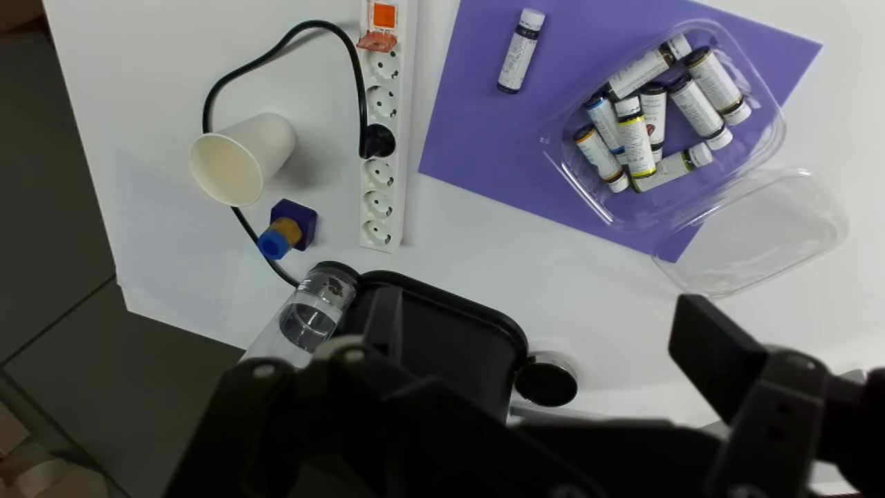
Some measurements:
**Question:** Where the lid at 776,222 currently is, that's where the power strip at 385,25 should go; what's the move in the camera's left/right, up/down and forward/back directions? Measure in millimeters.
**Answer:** 422 to the right, 193 down, 52 forward

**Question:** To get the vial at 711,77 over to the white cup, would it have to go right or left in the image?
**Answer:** left

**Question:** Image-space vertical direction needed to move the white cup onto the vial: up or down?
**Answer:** up

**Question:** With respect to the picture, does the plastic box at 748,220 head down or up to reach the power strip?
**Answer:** up

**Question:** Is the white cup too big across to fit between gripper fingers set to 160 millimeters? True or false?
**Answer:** false

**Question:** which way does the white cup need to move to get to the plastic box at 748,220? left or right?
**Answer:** right

